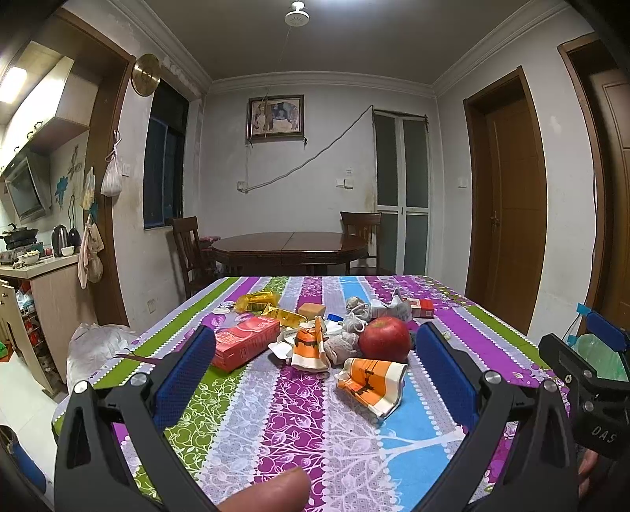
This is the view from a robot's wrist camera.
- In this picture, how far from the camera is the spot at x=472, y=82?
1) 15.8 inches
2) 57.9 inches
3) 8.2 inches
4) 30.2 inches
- 2
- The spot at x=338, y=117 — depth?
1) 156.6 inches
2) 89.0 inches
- 2
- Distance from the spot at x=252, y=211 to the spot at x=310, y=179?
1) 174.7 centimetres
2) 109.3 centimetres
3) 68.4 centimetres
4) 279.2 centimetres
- 3
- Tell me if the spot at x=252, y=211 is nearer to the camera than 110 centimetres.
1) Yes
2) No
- 2
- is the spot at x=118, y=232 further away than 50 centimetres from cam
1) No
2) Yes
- 2
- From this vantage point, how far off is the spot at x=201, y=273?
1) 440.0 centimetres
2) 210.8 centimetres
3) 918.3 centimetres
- 2
